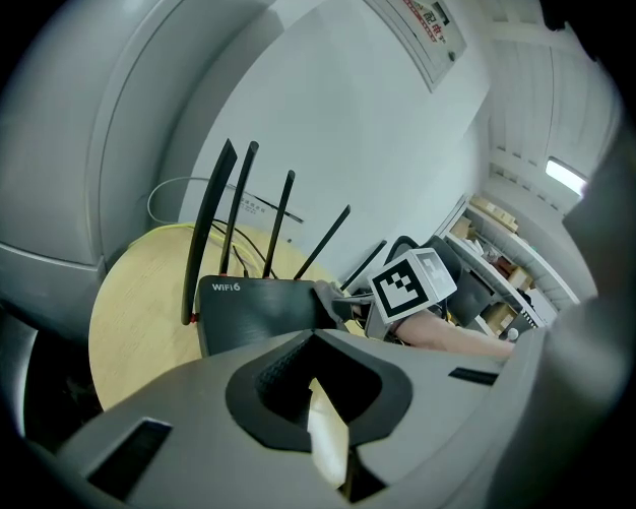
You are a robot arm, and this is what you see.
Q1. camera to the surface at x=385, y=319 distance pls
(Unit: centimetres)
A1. Roughly 16.6 cm.

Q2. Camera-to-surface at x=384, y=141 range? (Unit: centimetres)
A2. It's 48.5 cm away.

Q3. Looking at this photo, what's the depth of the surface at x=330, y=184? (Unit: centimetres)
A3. Approximately 52.9 cm.

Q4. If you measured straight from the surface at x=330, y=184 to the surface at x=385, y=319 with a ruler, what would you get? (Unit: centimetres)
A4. Somewhere around 49.5 cm.

